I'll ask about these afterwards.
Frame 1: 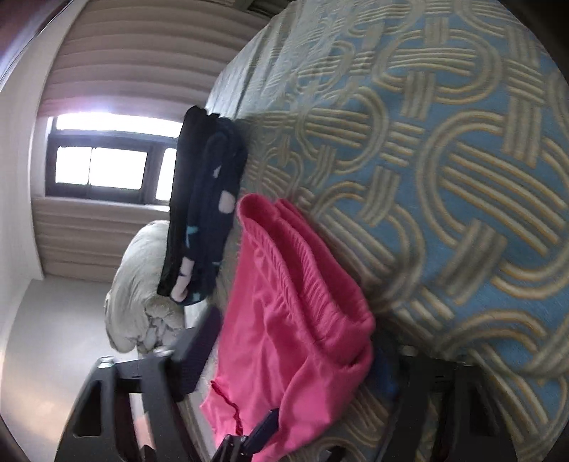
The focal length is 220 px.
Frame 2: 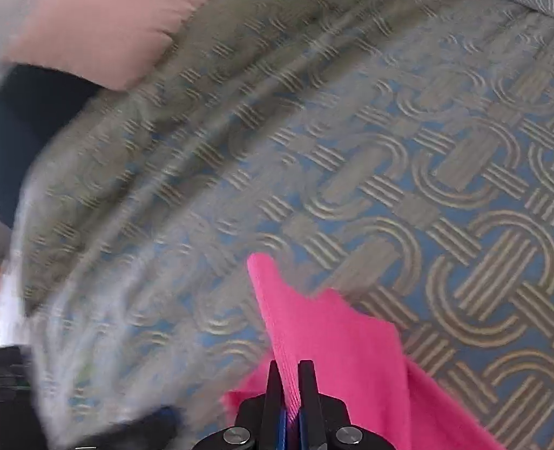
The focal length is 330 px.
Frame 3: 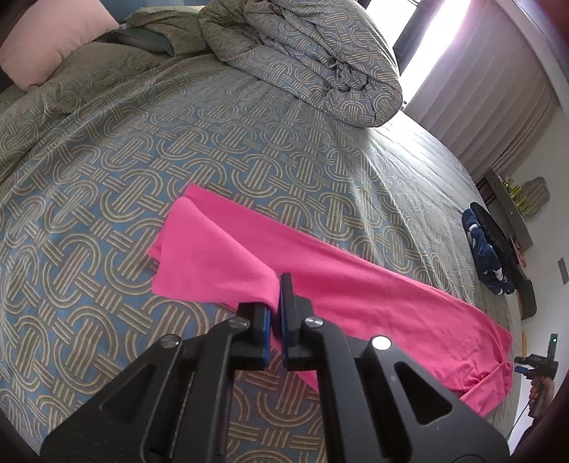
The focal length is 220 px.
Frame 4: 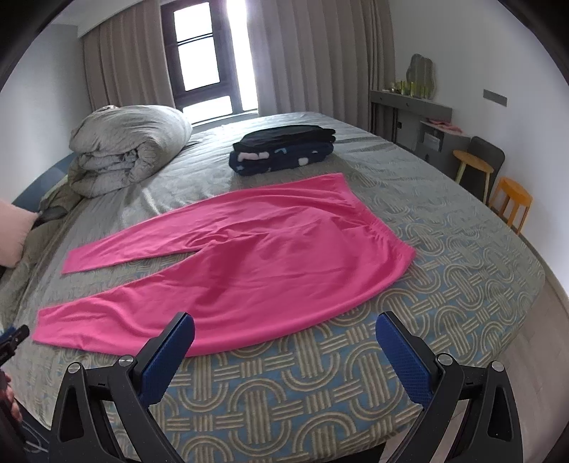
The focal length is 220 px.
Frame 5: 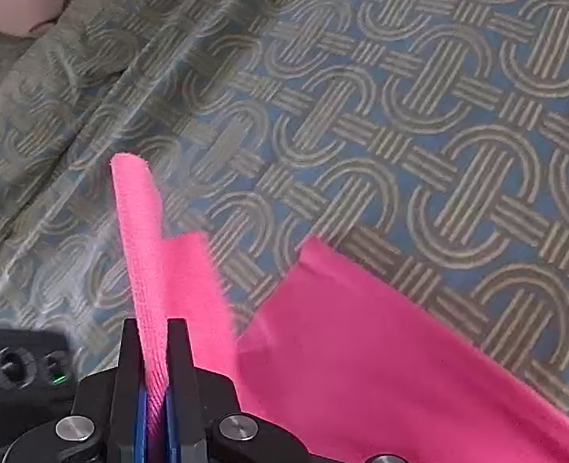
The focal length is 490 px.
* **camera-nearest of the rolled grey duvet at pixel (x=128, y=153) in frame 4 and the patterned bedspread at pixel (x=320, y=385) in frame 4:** patterned bedspread
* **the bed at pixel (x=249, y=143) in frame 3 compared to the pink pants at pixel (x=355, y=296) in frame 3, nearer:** pink pants
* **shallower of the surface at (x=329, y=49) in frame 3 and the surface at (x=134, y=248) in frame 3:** surface at (x=134, y=248) in frame 3
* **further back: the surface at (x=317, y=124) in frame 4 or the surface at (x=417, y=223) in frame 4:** surface at (x=317, y=124) in frame 4
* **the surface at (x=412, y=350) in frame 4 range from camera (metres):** 0.077
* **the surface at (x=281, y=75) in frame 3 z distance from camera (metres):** 0.497
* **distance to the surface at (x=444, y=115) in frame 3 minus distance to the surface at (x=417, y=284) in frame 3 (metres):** 1.120
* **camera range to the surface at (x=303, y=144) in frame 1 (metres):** 0.177
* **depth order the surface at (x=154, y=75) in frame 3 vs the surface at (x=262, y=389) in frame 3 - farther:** surface at (x=154, y=75) in frame 3
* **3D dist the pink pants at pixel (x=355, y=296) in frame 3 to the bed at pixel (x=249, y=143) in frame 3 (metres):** 0.278
